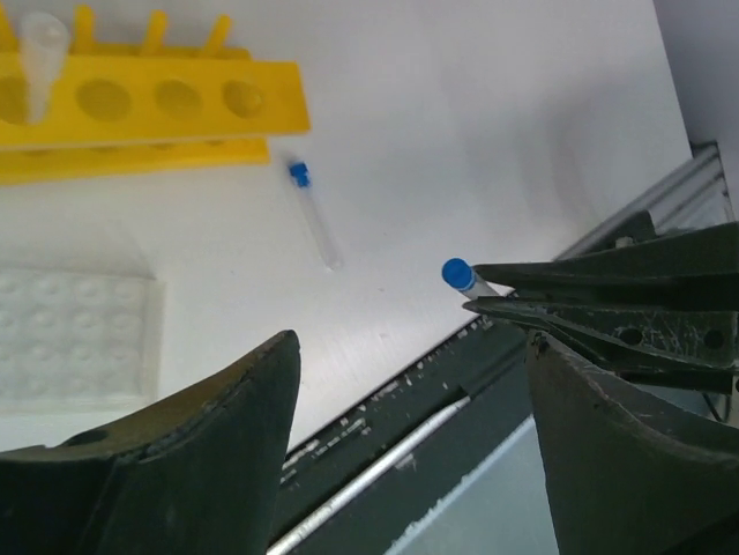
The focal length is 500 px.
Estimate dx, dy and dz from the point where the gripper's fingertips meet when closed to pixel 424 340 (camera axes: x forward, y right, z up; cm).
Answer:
(28.0, 3.5, -3.6)

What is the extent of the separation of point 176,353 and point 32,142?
156 mm

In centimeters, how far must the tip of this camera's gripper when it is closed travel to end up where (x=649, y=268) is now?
12.3

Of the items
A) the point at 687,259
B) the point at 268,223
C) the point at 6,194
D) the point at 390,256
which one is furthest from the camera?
the point at 390,256

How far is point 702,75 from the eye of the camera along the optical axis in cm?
63.3

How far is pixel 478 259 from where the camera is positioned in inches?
17.98

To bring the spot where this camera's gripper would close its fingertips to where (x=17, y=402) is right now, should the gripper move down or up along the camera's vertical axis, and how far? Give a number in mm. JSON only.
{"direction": "down", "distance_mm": 52}

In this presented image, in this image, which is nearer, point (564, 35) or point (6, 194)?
point (6, 194)

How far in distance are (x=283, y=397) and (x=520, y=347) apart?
1.284 feet

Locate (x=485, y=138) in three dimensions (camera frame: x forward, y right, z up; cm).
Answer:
(46.1, 11.0, 13.2)

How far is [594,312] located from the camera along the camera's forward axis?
8.40 inches

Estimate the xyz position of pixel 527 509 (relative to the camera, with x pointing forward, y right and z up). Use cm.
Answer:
(48.5, 15.9, -23.4)

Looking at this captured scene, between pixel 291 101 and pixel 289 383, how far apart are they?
0.191 m

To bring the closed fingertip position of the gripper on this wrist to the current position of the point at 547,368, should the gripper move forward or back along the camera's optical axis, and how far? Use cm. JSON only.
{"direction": "back", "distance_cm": 3.2}

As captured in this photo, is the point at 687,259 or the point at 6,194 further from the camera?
the point at 6,194

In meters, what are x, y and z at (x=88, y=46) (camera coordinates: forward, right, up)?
(0.275, -0.147, 0.121)

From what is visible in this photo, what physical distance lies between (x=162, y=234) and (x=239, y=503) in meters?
0.268

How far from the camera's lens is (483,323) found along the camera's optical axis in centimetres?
45.8

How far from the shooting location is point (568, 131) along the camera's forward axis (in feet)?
1.693

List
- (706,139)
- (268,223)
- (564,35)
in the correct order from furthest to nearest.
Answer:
(706,139), (564,35), (268,223)

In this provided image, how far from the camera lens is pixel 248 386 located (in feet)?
0.341

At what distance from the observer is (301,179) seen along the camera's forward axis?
36.9cm

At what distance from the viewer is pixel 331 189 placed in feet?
1.272

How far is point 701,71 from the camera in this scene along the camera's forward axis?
631 mm

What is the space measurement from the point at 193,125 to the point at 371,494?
302 mm

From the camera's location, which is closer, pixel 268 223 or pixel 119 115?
pixel 119 115

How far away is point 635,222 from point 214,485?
0.594 metres
